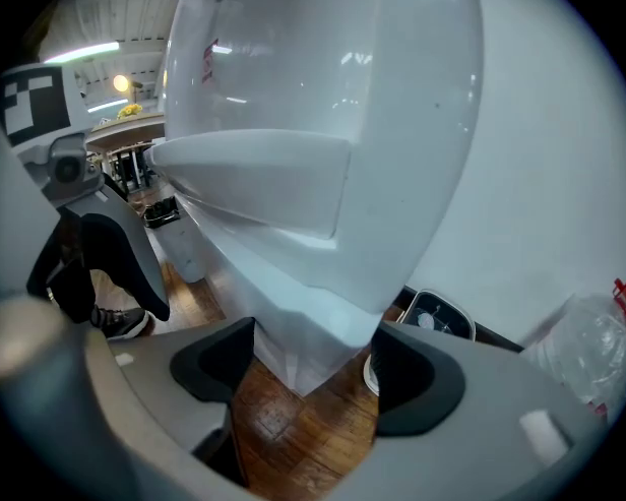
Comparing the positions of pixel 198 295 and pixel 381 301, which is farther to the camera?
pixel 198 295

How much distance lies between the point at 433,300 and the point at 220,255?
42.2 centimetres

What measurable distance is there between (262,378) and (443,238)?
53.7 cm

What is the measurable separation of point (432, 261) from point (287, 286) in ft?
1.357

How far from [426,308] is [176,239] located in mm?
710

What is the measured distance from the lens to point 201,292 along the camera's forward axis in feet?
1.496

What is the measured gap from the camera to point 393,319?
427 mm

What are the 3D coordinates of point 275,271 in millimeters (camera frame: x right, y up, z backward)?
(-17, -10, -68)

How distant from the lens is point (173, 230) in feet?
1.148

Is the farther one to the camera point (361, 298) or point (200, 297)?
point (200, 297)

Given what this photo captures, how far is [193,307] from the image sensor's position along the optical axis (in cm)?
40.9

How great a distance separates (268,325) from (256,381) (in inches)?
14.02

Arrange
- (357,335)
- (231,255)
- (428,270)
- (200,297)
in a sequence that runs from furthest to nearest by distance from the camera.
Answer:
(200,297) → (428,270) → (231,255) → (357,335)

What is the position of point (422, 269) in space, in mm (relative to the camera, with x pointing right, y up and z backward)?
(294, -54, -359)

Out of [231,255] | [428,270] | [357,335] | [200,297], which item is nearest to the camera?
[357,335]

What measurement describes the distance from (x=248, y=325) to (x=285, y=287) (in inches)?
1.49

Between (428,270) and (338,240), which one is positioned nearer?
(338,240)

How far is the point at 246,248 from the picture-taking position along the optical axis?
0.077 metres

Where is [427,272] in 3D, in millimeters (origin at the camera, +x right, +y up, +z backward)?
(306, -62, -352)

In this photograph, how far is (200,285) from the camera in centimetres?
47.6

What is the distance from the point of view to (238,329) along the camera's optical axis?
0.215 feet

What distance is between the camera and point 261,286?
6.3 centimetres

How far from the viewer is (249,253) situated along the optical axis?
7.5cm
